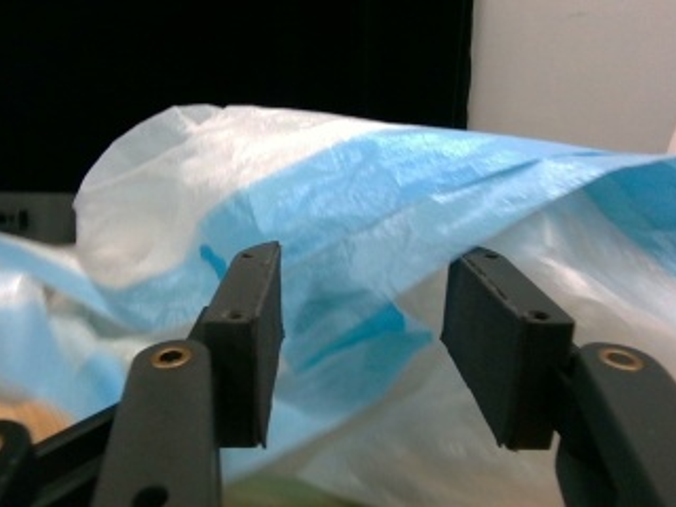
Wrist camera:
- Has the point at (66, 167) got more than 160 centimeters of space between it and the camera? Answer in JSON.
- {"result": false}
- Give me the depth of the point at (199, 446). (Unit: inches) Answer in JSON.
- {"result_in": 2.2}
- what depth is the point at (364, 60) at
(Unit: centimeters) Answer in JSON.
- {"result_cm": 150.6}
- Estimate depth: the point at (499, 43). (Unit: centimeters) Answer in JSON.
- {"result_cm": 173.4}
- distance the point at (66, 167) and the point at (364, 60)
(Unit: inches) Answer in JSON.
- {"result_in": 37.5}
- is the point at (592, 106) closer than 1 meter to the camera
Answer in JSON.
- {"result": false}
